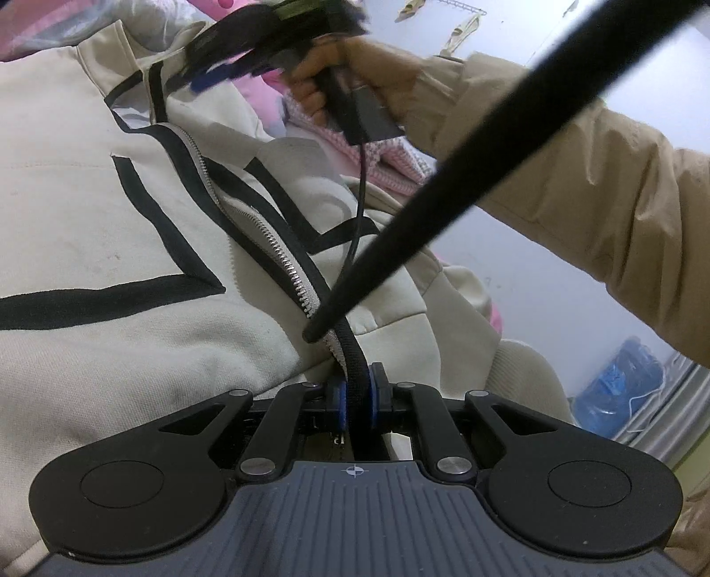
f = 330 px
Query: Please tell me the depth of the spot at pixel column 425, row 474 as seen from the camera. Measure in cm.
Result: 6.0
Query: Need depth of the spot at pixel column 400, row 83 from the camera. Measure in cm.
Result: 20.7
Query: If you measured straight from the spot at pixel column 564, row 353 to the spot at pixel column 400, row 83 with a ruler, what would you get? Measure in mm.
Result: 1338
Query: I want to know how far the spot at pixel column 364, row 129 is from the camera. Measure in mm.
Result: 224
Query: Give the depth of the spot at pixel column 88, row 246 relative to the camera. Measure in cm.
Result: 10.0
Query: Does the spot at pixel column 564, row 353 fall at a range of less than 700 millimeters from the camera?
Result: no
